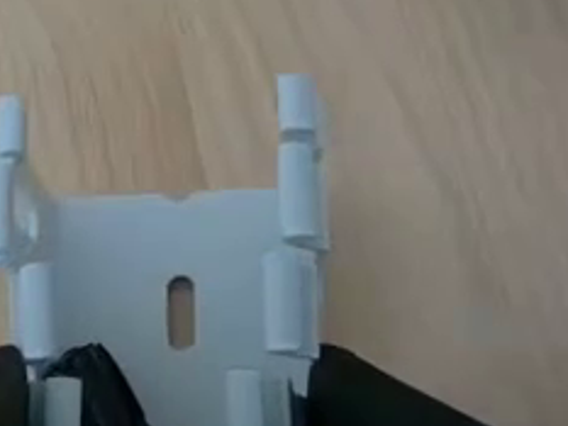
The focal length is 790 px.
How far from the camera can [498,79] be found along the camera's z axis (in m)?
0.145

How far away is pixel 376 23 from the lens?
15.1 cm

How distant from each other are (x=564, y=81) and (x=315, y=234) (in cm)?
5.6

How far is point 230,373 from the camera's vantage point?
0.108 m

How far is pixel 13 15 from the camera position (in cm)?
16.4

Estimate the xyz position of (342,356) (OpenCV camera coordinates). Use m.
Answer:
(0.007, 0.019, 0.106)

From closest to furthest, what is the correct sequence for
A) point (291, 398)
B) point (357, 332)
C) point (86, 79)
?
1. point (291, 398)
2. point (357, 332)
3. point (86, 79)

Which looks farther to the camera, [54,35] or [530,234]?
[54,35]

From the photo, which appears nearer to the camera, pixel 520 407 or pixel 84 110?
pixel 520 407

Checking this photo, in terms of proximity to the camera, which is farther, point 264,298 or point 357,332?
point 357,332

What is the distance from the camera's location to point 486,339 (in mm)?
133

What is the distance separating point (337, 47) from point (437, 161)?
28 mm

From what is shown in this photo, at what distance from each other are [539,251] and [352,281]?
1.14 inches

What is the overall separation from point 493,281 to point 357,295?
2.1 centimetres

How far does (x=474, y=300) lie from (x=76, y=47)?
90 millimetres

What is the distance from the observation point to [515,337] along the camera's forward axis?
0.433 ft

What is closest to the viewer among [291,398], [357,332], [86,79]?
[291,398]

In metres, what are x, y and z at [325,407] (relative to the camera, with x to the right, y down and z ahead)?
(0.005, 0.024, 0.100)

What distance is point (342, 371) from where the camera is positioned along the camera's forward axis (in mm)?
101

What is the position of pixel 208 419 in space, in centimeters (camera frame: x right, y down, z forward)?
(-1.1, 2.9, 10.9)

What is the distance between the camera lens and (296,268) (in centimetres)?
11.0

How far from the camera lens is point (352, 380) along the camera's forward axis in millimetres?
98
